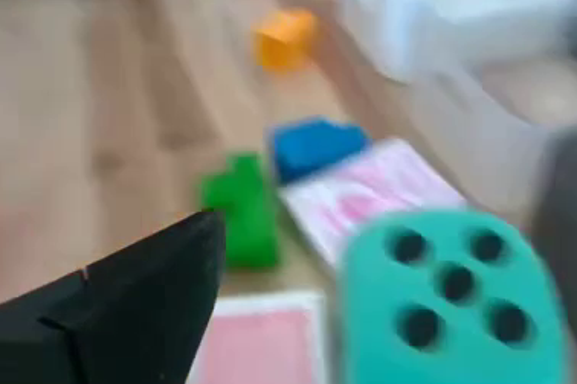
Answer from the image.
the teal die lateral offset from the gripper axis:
right by 2 centimetres
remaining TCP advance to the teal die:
5 centimetres
